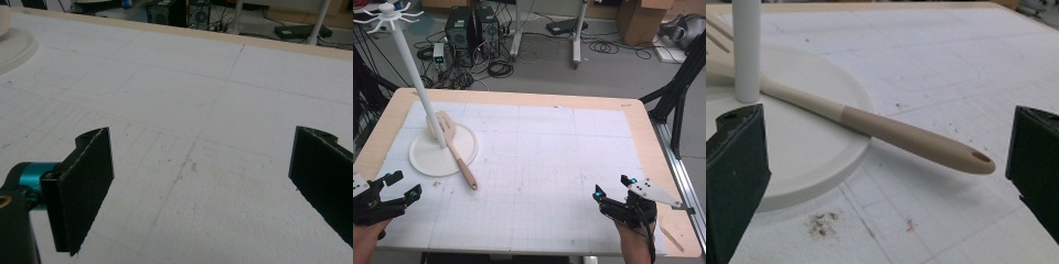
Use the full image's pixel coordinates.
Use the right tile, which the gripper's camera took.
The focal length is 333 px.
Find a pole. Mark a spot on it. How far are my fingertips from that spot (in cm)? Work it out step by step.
Where the fingertips would meet: pixel (883, 130), depth ≈ 11.4 cm
Pole: pixel (746, 9), depth ≈ 22.3 cm
Forward = object depth − fingertip depth = 22.3 − 11.4 = 10.9 cm
Right of the fingertips ≈ -8.3 cm
Down from the fingertips ≈ -7.4 cm
Straight-line distance = √(forward² + right² + down²) = √(10.9² + (-8.3)² + (-7.4)²) = 15.6 cm
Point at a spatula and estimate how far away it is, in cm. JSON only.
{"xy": [853, 115], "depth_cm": 25.8}
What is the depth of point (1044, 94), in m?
0.41
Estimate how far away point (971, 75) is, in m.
0.41
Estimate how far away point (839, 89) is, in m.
0.31
